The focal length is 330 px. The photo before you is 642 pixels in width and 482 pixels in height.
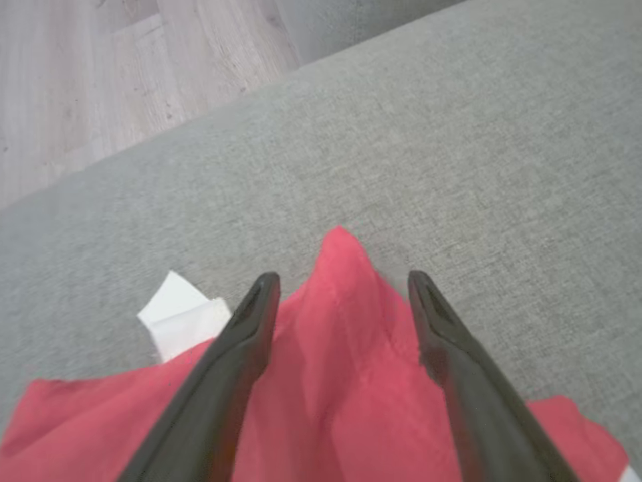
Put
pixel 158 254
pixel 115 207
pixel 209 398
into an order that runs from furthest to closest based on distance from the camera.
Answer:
pixel 115 207 > pixel 158 254 > pixel 209 398

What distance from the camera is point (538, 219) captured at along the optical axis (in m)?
0.130

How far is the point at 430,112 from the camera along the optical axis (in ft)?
0.542

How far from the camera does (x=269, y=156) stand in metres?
0.177

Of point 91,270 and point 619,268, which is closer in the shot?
point 619,268

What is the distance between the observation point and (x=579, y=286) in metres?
0.117

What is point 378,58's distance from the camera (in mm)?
191

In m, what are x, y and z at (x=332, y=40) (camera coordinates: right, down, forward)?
(0.013, -0.208, 0.345)

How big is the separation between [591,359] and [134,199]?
226 mm

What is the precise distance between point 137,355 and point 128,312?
2.2 centimetres

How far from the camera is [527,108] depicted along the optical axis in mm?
153

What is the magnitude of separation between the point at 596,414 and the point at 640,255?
64 millimetres

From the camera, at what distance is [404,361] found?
11.0cm

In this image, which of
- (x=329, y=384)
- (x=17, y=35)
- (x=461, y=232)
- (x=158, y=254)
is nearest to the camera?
(x=329, y=384)

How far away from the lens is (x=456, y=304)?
0.406 ft

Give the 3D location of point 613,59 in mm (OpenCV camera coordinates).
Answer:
(149, -93, 155)

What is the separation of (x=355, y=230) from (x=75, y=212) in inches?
6.51

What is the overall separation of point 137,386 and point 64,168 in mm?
807

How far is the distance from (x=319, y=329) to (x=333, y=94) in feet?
0.451

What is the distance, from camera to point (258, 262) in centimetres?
15.3

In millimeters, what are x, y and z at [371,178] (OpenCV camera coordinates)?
(24, -30, 156)

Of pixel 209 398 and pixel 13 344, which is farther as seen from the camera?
pixel 13 344
